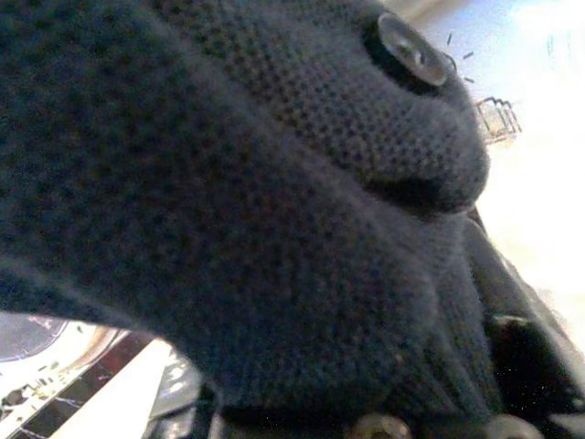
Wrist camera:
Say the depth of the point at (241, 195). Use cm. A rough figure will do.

Approx. 5 cm

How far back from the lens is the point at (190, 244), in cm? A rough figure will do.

Approx. 5 cm

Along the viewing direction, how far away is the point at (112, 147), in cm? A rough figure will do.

Approx. 5 cm

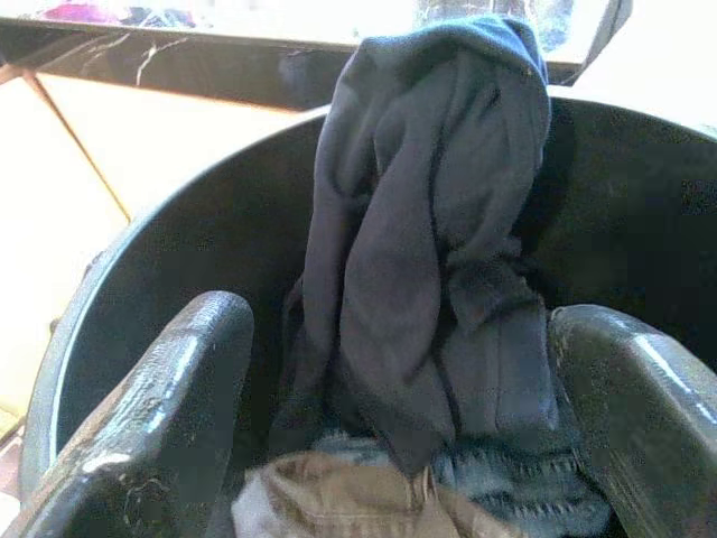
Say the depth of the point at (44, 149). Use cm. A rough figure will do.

Approx. 89 cm

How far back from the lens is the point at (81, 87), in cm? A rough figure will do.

Approx. 76 cm

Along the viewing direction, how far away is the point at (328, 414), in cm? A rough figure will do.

Approx. 25 cm

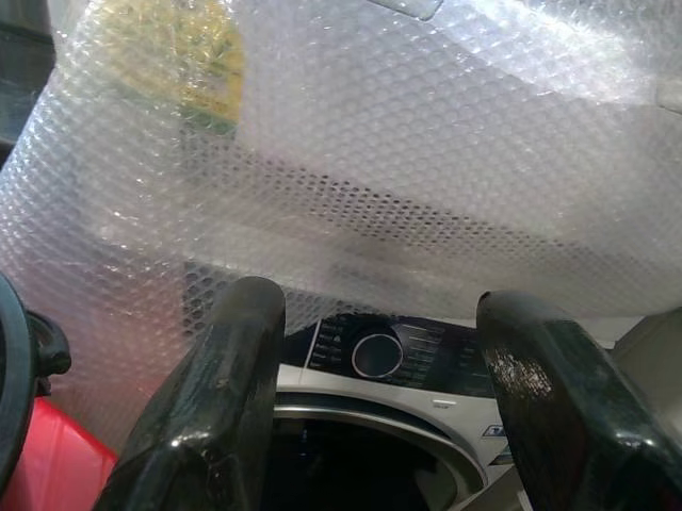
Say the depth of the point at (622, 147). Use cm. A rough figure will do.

Approx. 26 cm

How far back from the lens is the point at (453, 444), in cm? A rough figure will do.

Approx. 48 cm

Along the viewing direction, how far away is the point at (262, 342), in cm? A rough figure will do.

Approx. 7 cm

